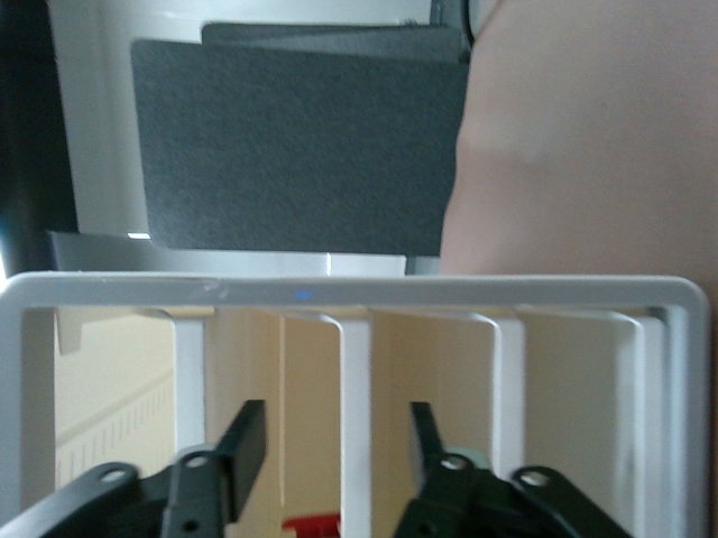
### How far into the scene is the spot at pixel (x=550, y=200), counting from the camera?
about 13.0 inches

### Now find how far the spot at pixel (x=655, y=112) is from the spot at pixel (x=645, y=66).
about 1.1 inches

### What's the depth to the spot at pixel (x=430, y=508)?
about 3.5 inches

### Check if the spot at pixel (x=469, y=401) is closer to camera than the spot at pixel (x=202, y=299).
nope

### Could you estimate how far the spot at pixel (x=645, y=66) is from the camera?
about 9.3 inches

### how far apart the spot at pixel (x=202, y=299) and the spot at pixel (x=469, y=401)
about 5.1 inches

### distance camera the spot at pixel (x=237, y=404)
about 8.0 inches

